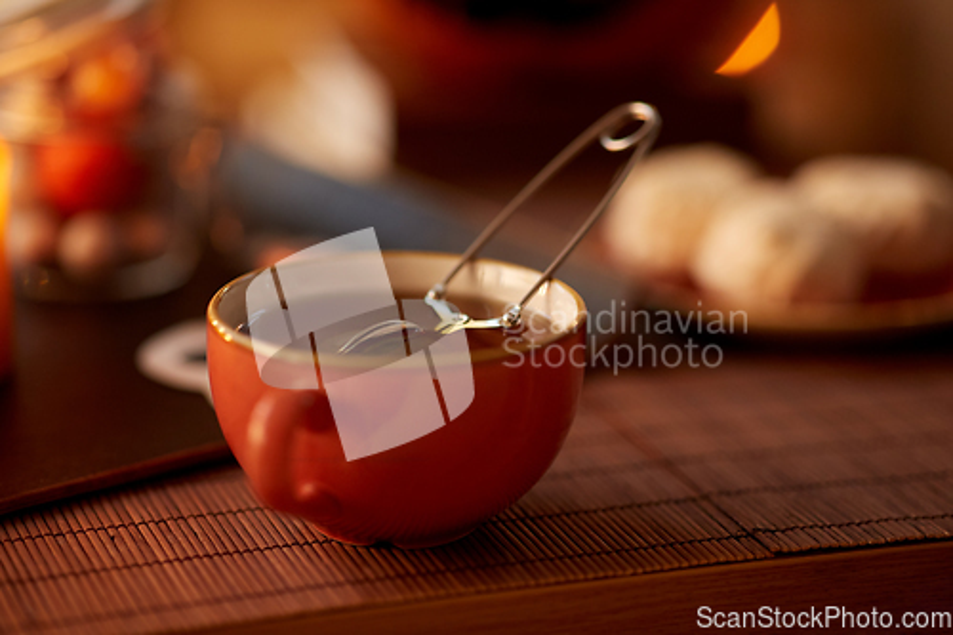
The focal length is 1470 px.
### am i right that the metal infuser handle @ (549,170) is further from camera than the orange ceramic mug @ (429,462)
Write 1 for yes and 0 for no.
1

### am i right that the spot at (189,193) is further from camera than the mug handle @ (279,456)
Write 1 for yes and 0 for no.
1

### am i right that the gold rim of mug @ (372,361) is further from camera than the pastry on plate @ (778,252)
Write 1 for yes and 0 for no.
0

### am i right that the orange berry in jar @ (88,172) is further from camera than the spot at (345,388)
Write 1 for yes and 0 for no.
1

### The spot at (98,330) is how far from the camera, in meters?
I'd estimate 0.566 meters.

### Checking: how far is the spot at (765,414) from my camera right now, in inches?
Close to 21.1 inches.

